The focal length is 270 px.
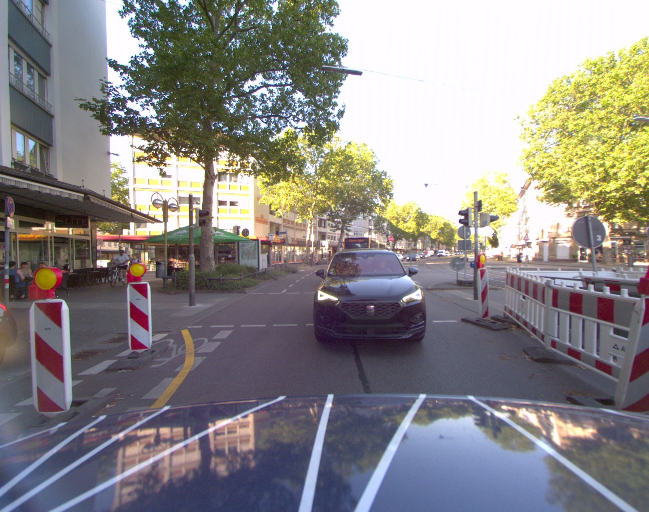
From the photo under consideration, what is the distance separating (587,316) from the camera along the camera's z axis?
118 inches

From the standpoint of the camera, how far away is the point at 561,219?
40.3 m

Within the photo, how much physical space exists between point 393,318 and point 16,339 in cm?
392

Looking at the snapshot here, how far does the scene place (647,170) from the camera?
902 inches

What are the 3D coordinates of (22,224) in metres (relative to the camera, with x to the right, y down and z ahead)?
(-11.81, -1.25, 10.99)

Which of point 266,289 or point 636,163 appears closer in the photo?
point 266,289

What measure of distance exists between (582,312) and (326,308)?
3.18 metres

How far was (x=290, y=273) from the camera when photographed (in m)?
20.7

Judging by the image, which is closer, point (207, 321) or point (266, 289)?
point (207, 321)

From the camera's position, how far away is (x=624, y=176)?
22180mm

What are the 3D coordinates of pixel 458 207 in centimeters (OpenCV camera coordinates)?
(3040, -1088, 6108)

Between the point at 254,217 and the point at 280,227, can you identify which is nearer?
the point at 254,217

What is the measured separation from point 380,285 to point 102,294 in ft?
39.5

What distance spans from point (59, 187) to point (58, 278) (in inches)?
132

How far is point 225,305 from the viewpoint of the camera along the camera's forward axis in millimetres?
8940

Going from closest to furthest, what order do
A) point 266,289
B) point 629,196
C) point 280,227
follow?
point 266,289 < point 629,196 < point 280,227

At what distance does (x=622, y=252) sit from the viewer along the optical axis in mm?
36737

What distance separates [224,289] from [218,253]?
22755mm

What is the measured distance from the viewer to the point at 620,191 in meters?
25.1

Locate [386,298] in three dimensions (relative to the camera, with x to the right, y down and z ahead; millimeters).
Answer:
(965, 659, 4168)

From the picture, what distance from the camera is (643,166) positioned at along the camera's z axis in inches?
872

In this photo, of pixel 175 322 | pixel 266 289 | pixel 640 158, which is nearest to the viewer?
pixel 175 322

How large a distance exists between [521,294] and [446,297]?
196 inches
